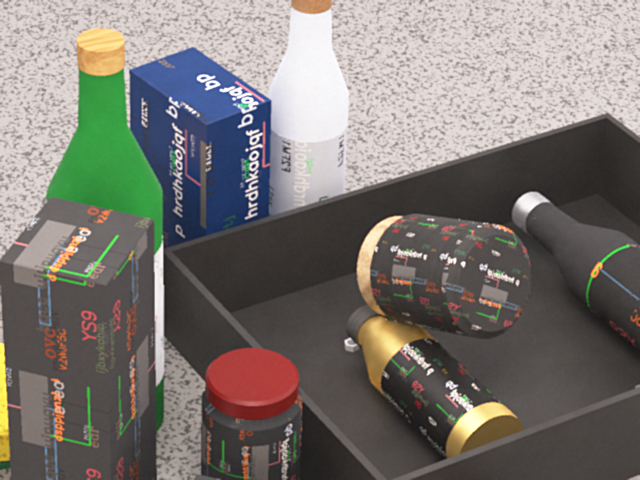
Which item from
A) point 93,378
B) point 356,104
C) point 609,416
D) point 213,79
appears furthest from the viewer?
point 356,104

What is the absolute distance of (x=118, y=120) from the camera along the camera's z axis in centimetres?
148.4

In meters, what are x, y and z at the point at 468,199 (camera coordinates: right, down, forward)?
(0.115, -0.031, 1.806)

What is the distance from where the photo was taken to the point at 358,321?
1666 mm

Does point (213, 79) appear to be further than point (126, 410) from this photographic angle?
Yes

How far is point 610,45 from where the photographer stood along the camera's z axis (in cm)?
209.1

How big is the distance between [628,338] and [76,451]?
43.6cm

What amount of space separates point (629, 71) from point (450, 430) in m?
0.592

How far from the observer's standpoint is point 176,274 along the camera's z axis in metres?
1.660

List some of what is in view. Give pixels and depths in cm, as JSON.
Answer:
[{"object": "box", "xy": [202, 143], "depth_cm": 166.0}]

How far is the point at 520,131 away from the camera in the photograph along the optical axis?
1964mm

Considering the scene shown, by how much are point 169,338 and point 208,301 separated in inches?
3.60

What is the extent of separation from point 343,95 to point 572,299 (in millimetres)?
233

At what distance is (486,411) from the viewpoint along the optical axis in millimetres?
1560

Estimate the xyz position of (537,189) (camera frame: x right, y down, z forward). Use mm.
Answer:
(172, -40, 1842)

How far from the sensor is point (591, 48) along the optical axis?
6.841 ft

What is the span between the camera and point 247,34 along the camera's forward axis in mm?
2086

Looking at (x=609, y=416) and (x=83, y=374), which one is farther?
(x=609, y=416)
